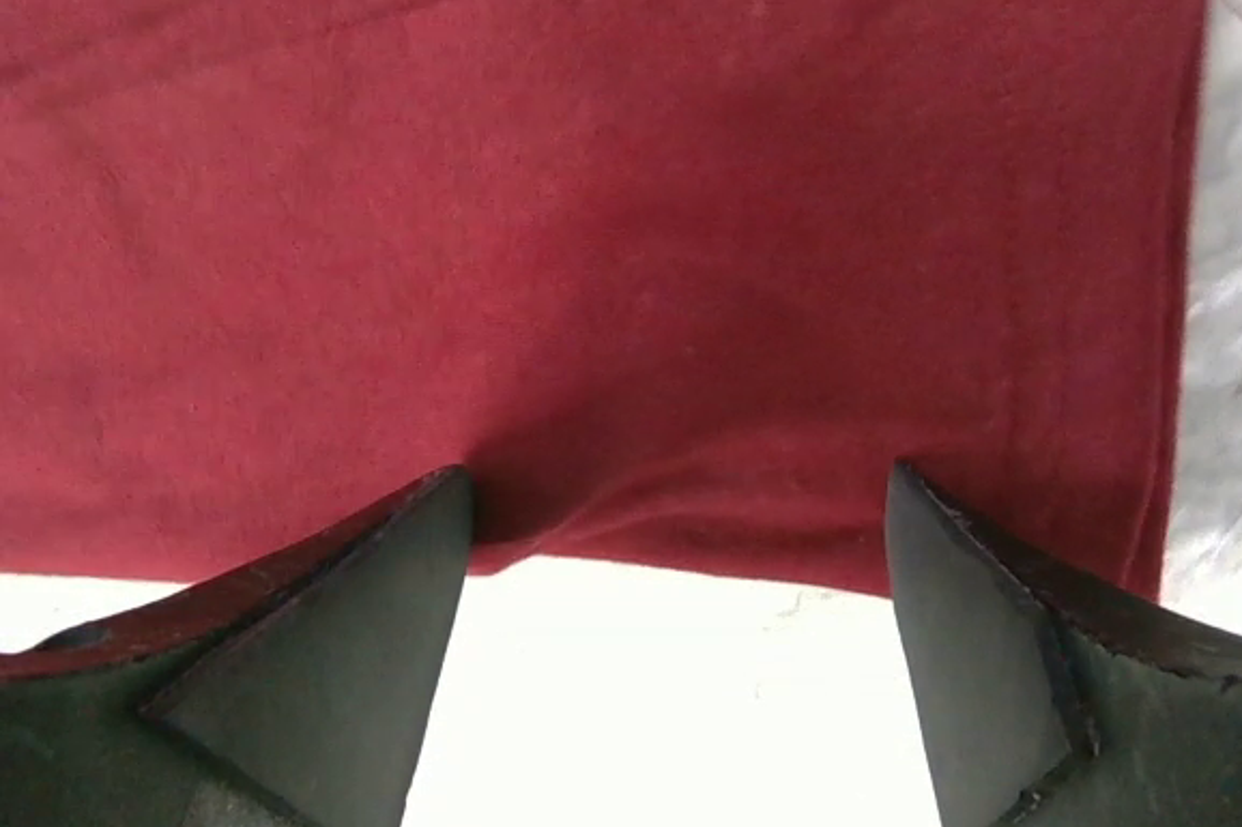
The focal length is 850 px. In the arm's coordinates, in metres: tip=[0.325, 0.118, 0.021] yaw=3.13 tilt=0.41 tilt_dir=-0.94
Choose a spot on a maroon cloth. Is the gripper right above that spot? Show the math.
Maroon cloth: at (667, 198)
Where the gripper would land: (679, 477)
Offset right in the image: about -0.003 m
Offset up in the image: about 0.049 m
Image right, in the arm's axes = (cos(yaw), sin(yaw)) = (cos(3.13), sin(3.13)) = (-1.000, 0.012)
Image up, in the arm's axes = (-sin(yaw), cos(yaw)) = (-0.012, -1.000)
Move = offset right * image right + offset up * image up = -0.003 * (-1.000, 0.012) + 0.049 * (-0.012, -1.000) = (0.002, -0.049) m
Target = tip + move = (0.325, 0.118) + (0.002, -0.049) = (0.327, 0.069) m
Distance to move = sqrt(0.002^2 + (-0.049)^2) = 0.049 m
Lined up (within 0.02 m)? 0.049 >= 0.02, so no
